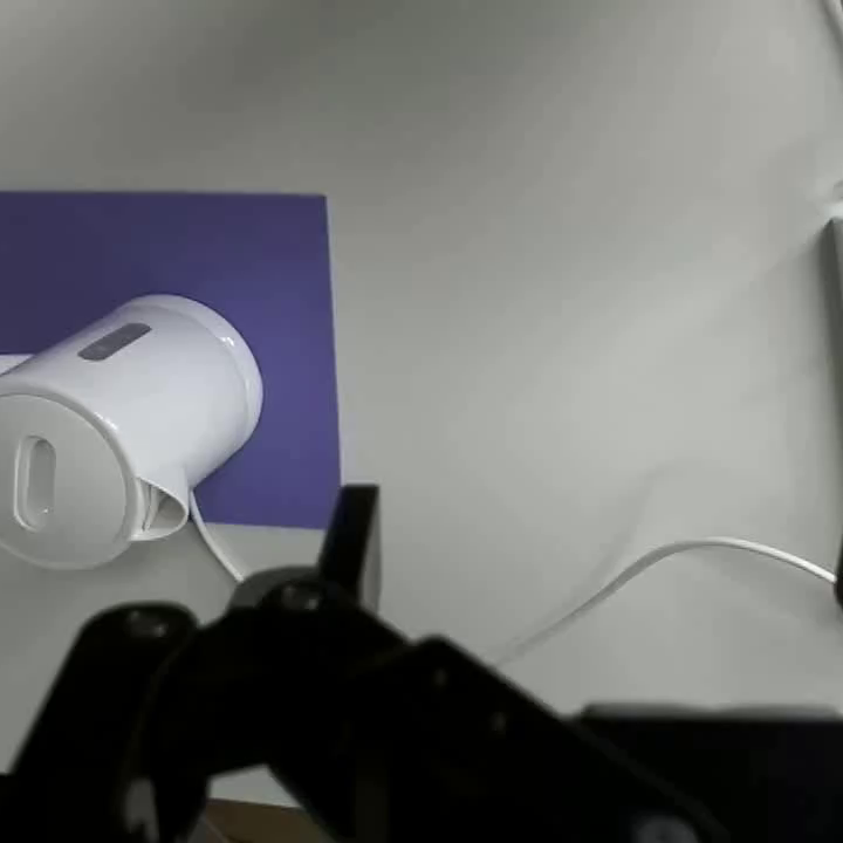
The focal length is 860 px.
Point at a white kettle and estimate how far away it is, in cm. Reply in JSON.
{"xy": [98, 434], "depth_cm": 50.7}
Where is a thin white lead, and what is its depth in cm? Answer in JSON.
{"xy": [719, 542], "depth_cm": 65.2}
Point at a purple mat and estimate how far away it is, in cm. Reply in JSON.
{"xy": [274, 258], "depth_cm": 61.4}
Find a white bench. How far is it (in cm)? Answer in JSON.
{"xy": [543, 258], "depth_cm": 59.0}
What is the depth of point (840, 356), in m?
0.589
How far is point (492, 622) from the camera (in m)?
0.705
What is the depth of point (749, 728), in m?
0.095
